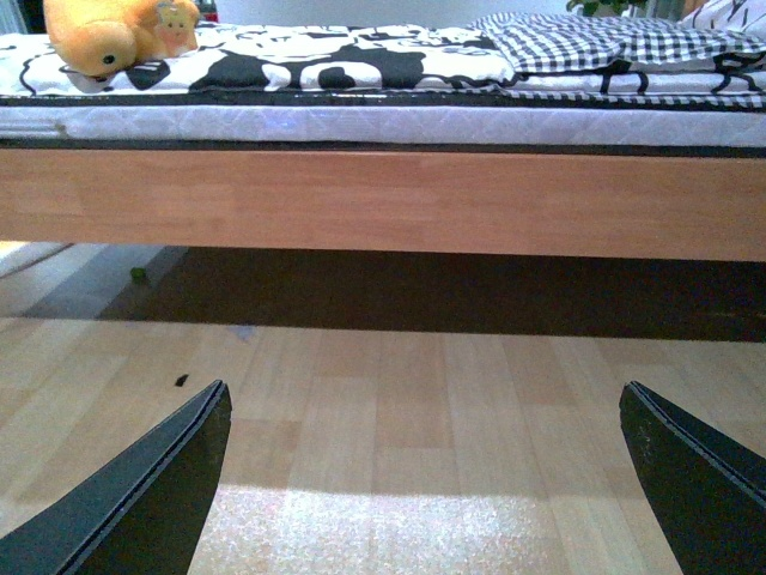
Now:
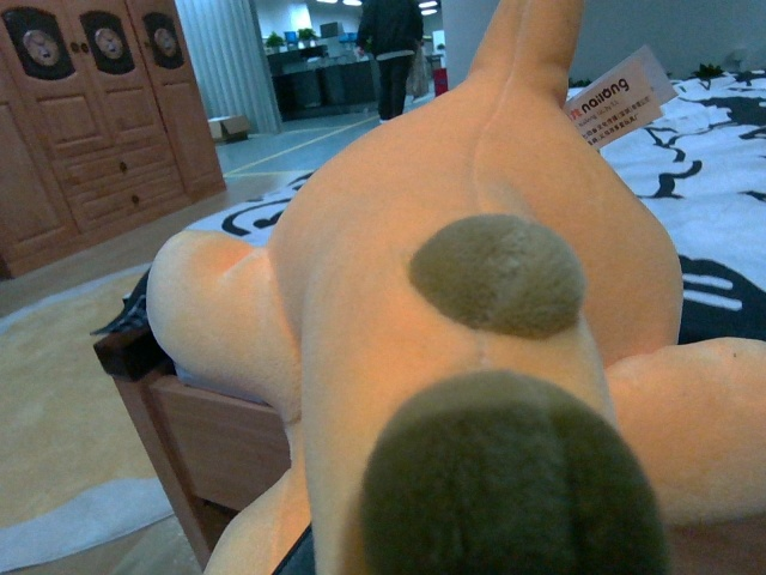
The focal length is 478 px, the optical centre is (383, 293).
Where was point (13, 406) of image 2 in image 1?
out of view
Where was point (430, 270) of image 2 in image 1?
moved
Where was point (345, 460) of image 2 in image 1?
moved
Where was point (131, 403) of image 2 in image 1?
out of view
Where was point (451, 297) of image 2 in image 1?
moved
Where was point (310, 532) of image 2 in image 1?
on the gripper
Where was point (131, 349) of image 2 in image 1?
out of view
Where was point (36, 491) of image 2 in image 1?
out of view
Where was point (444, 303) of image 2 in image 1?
moved
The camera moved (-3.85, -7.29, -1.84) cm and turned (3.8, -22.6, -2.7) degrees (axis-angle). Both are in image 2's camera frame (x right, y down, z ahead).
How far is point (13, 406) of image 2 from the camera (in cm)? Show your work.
In image 1: out of view, so can't triangulate
Depth ≈ 128.7 cm
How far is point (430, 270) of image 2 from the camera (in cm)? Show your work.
In image 1: it moved, so can't triangulate
Depth ≈ 6.5 cm
